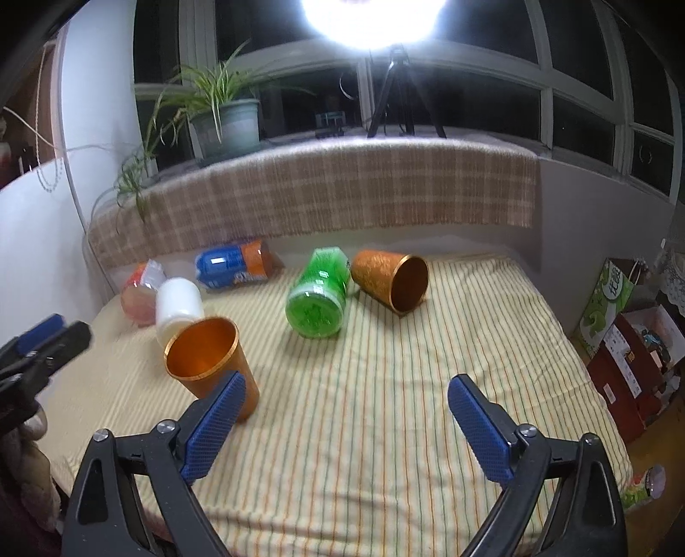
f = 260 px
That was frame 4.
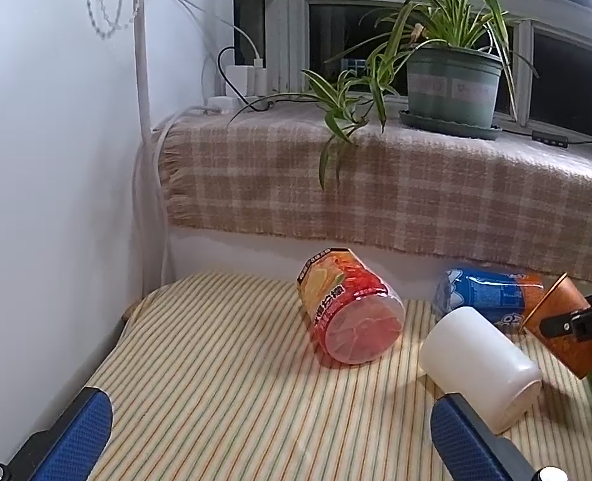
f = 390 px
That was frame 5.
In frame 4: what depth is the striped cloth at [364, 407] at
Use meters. 0.23 meters
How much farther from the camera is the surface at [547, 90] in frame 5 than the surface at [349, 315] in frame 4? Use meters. 0.61 meters
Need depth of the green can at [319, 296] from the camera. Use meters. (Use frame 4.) 0.27 meters
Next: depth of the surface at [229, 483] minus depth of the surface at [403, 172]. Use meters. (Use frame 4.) -0.17 meters
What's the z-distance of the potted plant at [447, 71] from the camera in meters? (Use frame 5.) 0.44 meters
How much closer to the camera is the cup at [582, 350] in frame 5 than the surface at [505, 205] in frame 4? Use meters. 0.08 meters
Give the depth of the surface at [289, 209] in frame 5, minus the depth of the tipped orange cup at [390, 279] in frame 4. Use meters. 0.17 meters
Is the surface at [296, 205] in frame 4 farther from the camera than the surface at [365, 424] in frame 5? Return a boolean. true
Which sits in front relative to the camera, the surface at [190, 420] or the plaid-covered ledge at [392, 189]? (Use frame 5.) the surface at [190, 420]
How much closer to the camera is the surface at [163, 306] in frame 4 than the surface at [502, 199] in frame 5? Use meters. 0.12 meters
